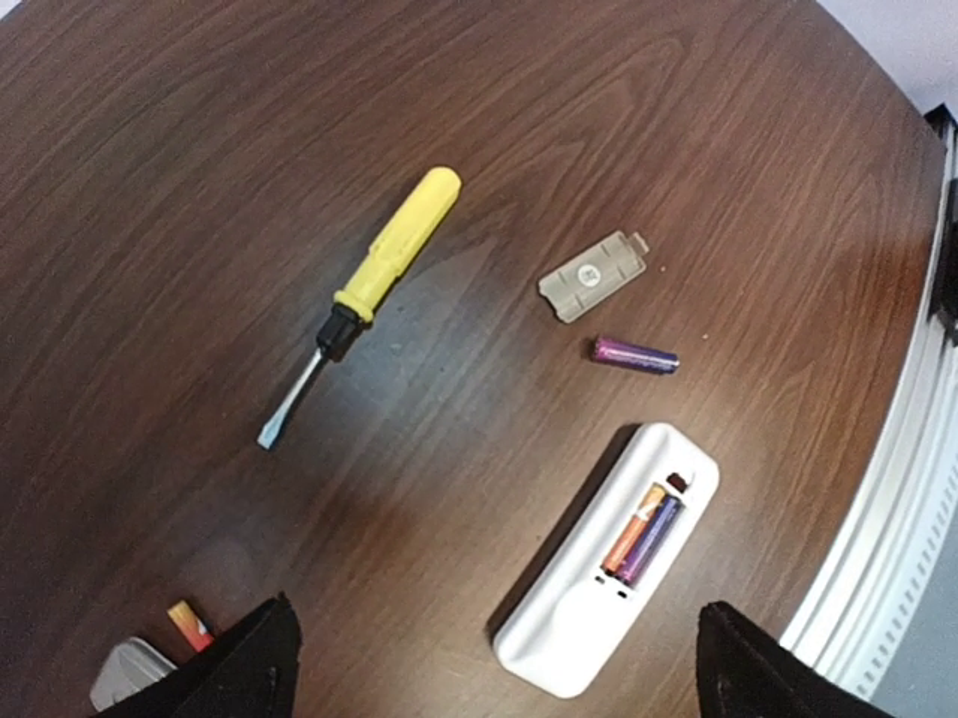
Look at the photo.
Holding the orange battery at (x=644, y=515) still, which way must the gripper be shifted, left or right as the camera sees it, to end up at the orange battery at (x=644, y=515)? Format: JSON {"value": "right"}
Quick one, camera's view: which side of the purple battery at (x=614, y=352) is farther from the gripper, left or right? Format: JSON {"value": "right"}
If one arm comes in from the left edge of the photo and another from the right, which arm is farther from the orange battery at (x=644, y=515), right or left? Format: JSON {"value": "left"}
